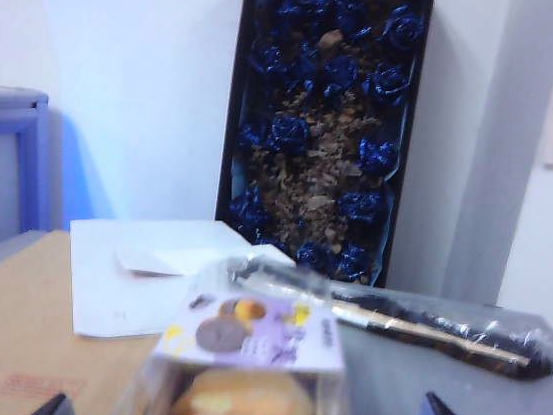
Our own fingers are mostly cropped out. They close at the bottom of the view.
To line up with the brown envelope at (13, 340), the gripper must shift left.
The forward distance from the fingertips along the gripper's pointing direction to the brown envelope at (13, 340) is 11 cm.
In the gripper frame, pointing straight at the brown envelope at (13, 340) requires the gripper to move down.
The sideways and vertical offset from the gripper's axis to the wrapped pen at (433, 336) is 10 cm to the right and 14 cm down.
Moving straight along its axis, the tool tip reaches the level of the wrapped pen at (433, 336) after 15 cm.
